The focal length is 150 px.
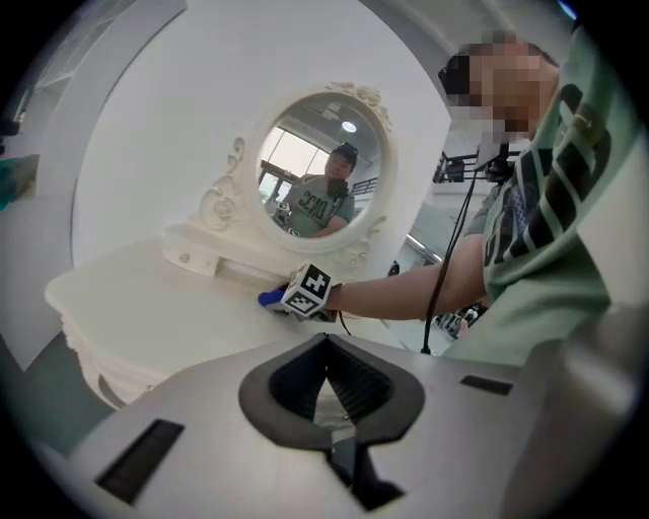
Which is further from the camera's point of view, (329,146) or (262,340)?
(329,146)

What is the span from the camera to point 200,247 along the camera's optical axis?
346 millimetres

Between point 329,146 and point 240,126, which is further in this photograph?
point 329,146

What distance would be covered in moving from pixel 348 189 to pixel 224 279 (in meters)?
0.539

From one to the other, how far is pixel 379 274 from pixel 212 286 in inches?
27.35

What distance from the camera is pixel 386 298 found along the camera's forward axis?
0.258 meters

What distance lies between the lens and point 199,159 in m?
0.364

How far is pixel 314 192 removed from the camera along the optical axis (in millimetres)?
540

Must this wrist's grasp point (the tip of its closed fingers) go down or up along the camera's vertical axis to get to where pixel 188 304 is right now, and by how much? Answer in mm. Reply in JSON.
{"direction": "down", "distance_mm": 46}

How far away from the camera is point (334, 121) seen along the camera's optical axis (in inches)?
18.30

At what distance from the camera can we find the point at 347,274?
63.3 centimetres

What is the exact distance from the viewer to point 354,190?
569mm

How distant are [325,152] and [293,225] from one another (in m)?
0.301

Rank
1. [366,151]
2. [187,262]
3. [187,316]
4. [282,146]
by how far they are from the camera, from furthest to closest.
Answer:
[366,151], [282,146], [187,262], [187,316]

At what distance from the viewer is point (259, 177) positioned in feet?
1.469

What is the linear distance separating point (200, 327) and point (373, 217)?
24.85 inches

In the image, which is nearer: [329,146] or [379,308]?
[379,308]

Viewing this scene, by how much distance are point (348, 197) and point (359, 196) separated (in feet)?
0.159

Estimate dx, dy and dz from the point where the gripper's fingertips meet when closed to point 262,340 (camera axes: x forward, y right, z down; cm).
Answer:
(18.1, -13.9, 12.0)

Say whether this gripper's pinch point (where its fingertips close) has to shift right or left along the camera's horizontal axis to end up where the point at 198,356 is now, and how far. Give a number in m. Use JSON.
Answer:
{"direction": "left", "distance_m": 0.211}

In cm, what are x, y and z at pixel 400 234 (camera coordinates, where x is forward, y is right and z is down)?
(70.3, 37.4, -11.9)

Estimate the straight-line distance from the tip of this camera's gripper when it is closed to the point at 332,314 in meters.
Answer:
0.260

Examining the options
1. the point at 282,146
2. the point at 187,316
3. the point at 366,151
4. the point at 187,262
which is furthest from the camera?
the point at 366,151

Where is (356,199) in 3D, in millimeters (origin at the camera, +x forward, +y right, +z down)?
(582, 130, -238)

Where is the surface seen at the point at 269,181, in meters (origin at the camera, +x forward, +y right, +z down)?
(0.478, -0.187, -0.264)

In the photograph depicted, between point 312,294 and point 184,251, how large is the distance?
1.220 ft

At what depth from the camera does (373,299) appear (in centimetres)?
26.9
